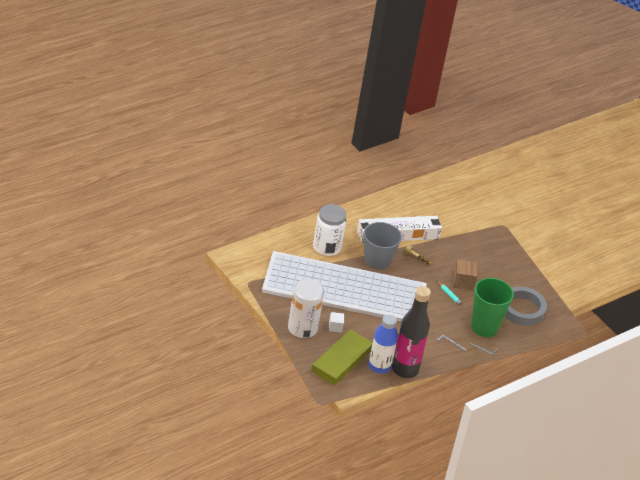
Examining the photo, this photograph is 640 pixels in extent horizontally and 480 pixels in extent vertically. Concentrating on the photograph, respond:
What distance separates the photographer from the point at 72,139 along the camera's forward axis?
17.189 feet

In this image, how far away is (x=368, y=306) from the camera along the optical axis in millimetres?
3730

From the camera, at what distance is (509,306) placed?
12.393 ft

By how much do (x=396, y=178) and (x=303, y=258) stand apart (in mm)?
1518

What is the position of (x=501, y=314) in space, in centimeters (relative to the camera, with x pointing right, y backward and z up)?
(39.7, -367.7, -16.3)

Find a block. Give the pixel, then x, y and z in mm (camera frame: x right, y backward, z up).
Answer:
(465,275), at (330, -3806, -80)

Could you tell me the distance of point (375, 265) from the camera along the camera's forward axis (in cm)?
383.9

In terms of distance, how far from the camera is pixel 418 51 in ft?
17.686

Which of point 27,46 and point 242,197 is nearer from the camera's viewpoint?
point 242,197

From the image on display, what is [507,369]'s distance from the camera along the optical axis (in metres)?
4.730

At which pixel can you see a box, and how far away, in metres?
[408, 227], 3.916 metres

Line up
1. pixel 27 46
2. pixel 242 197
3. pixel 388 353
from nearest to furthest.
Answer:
pixel 388 353
pixel 242 197
pixel 27 46

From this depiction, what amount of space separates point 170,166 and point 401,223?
4.752ft

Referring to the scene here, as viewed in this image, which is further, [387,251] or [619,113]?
[619,113]

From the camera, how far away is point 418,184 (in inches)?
161.31

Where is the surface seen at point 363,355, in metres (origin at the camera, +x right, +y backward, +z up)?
(0.094, -3.621, -0.249)

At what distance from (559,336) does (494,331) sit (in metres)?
0.155

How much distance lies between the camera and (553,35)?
600.9 cm

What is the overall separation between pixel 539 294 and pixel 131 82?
2.110m
